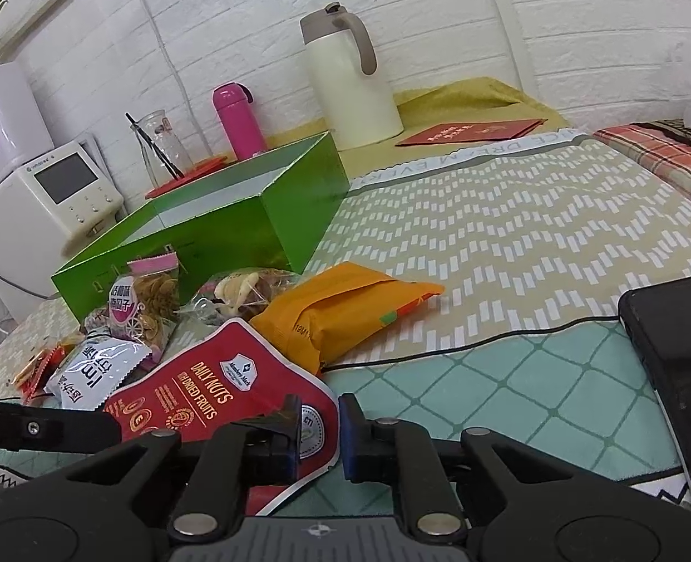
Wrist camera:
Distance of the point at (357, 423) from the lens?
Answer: 103 mm
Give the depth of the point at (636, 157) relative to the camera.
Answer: 522 mm
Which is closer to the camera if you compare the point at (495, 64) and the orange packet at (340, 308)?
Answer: The orange packet at (340, 308)
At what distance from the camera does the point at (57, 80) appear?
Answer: 801 mm
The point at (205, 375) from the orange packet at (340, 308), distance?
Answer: 74 mm
